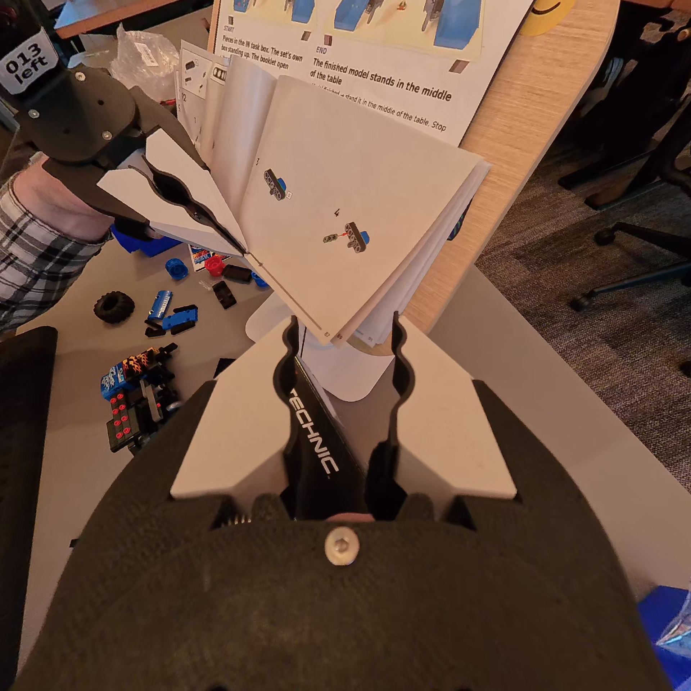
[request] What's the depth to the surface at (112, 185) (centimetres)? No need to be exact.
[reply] The camera is separated from the surface at (112, 185) by 20 cm.
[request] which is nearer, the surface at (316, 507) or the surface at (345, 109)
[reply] Weighing the surface at (316, 507) against the surface at (345, 109) for camera distance, the nearer is the surface at (316, 507).
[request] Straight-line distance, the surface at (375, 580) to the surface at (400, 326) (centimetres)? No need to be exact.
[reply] Taking depth into account, the surface at (375, 580) and the surface at (400, 326) are 9 cm apart.
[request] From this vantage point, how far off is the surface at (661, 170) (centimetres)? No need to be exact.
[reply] Looking through the camera, the surface at (661, 170) is about 85 cm away.
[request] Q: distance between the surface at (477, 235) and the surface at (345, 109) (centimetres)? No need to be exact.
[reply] Straight-line distance, the surface at (477, 235) to the surface at (345, 109): 12 cm.
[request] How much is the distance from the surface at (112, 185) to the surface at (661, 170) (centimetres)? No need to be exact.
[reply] The distance of the surface at (112, 185) from the surface at (661, 170) is about 132 cm.
